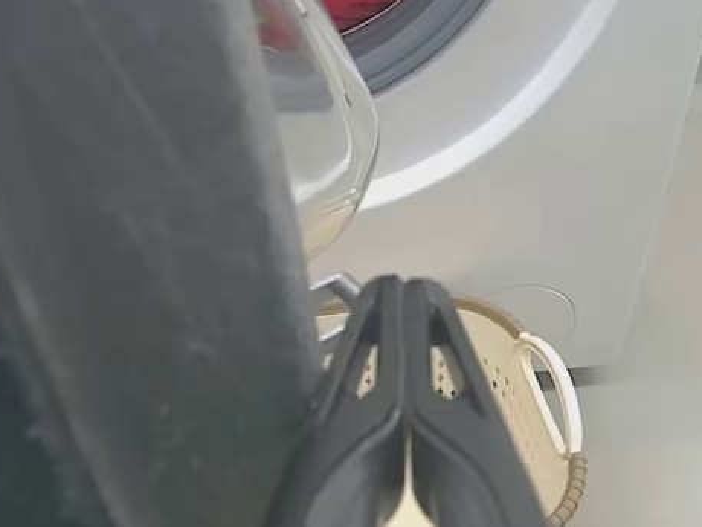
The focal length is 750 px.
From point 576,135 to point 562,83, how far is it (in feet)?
0.140

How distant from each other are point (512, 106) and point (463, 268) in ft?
0.430

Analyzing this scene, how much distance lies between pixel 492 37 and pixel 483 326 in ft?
0.684

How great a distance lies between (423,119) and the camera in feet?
1.592

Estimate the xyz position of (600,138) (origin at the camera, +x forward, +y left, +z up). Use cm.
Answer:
(49.1, -16.6, 8.2)

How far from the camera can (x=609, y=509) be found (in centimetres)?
57.0

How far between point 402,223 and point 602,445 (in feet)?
0.834

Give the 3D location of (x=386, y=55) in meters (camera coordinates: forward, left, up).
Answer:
(0.452, -0.021, 0.126)

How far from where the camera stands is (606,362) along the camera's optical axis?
642 mm

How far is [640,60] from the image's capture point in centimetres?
45.5

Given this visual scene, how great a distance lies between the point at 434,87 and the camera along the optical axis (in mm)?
472

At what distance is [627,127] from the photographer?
0.488 meters

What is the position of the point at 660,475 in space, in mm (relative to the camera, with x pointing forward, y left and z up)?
(591, -237, -163)

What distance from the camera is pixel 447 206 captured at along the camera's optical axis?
0.515 meters

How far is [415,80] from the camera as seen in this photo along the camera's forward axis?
470 millimetres

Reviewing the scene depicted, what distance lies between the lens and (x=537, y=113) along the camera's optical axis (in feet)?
1.548
